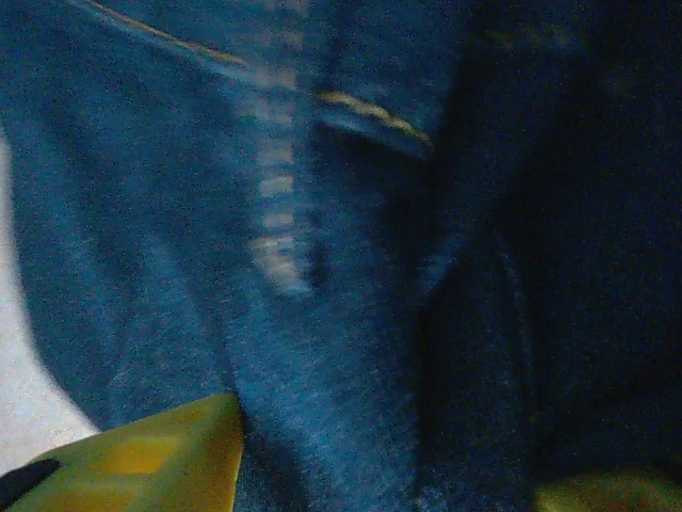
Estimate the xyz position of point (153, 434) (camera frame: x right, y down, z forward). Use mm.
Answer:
(-32, 30, 71)

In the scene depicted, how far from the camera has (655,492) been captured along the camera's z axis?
0.056m

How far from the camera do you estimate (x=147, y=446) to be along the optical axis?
7.1cm

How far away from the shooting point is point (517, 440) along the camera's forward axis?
0.225 ft

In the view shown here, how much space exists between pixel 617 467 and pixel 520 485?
1.4 cm

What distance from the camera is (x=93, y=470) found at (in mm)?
64

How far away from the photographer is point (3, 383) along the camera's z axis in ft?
1.358

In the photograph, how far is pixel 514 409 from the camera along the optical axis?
95 millimetres

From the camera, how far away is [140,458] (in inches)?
2.82

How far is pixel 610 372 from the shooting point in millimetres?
85

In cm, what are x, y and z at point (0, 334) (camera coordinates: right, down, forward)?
(-33.9, 7.3, 40.9)

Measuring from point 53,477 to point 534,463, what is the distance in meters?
0.071

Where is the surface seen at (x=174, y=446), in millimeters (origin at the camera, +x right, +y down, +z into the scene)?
(-28, 31, 69)

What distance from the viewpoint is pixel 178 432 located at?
7.2 cm

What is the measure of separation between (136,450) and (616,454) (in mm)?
78

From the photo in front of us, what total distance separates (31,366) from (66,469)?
0.407 meters

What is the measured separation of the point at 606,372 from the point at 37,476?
0.333 ft

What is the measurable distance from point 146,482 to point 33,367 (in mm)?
412
